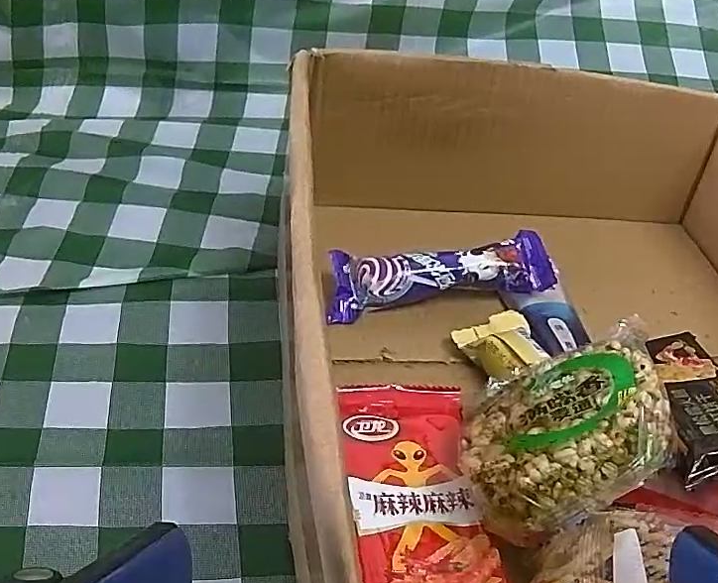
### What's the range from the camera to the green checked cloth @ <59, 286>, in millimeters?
409

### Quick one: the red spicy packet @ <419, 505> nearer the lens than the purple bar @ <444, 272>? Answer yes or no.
Yes

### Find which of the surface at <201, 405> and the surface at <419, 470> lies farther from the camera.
surface at <201, 405>

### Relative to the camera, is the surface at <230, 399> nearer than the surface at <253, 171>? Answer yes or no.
Yes

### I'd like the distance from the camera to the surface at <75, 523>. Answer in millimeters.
295

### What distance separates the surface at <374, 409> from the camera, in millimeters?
304

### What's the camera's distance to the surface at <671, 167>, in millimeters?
450

